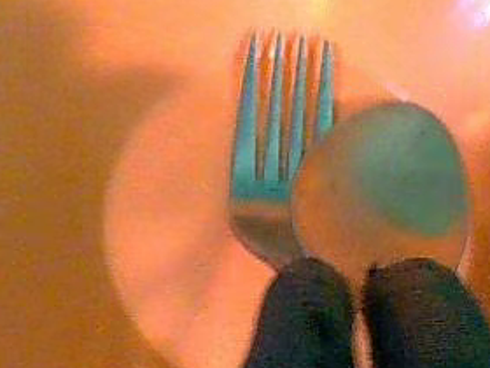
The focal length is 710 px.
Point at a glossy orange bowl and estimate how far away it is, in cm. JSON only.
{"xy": [67, 169], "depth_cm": 15.0}
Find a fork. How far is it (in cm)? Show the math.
Location: (265, 160)
Edges: (266, 262), (295, 45)
Size in pixels = √((295 − 266)² + (262 − 45)²) = 219 px
True size ≈ 5.0 cm
Distance from the camera = focal length × true size ÷ size in pixels = 710 × 5.0 ÷ 219 = 16.2 cm
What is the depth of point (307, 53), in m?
0.162
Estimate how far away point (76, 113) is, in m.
0.150
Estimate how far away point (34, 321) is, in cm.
14.0
